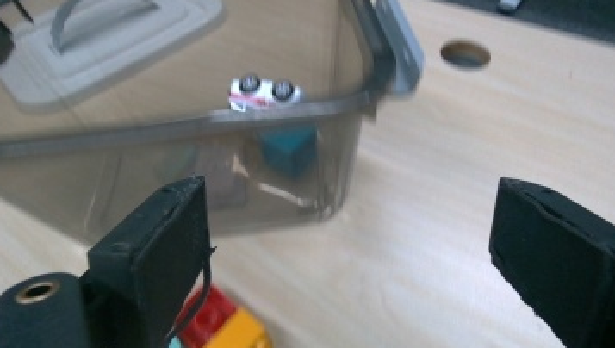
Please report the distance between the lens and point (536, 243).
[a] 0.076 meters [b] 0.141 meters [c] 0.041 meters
[a] 0.076 meters

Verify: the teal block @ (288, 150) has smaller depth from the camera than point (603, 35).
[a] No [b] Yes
[b] Yes

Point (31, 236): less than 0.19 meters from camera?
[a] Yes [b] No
[b] No

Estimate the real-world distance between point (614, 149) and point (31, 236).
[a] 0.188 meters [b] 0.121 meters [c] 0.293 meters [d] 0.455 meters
[d] 0.455 meters

